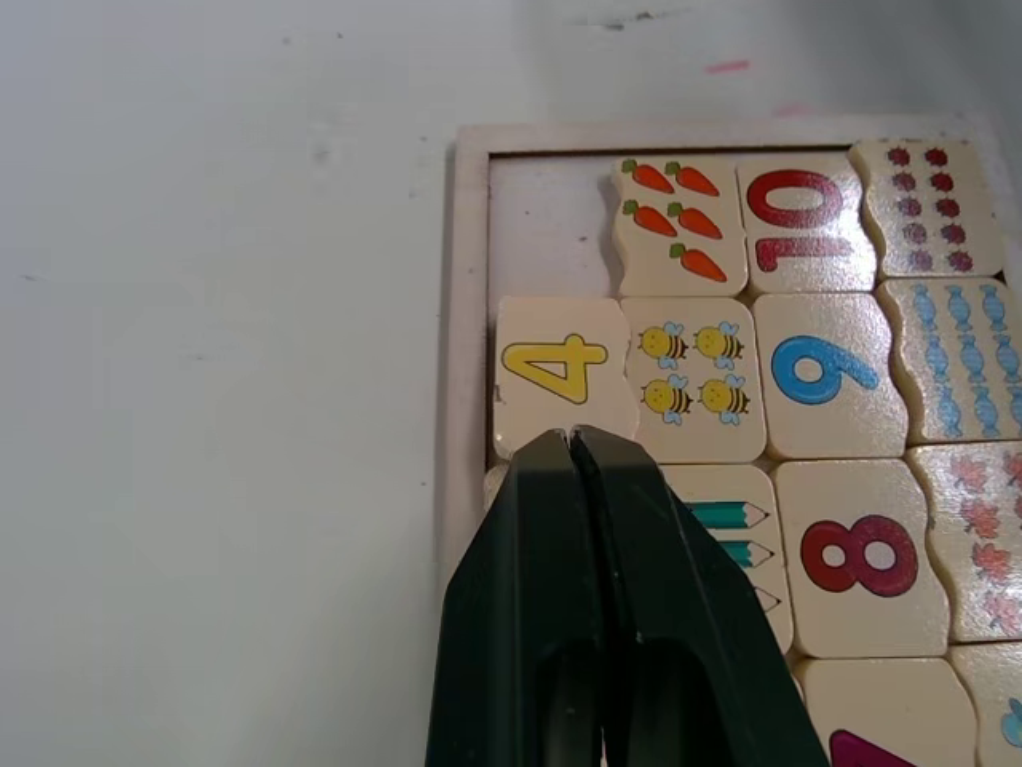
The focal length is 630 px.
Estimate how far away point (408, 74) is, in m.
0.162
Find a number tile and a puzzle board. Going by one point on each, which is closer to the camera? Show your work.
Number tile: pixel (867, 595), depth ≈ 11.3 cm
Puzzle board: pixel (804, 272), depth ≈ 13.5 cm
Depths: 11.3 < 13.5
Answer: number tile
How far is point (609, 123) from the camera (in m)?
0.154
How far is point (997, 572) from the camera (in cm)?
11.3
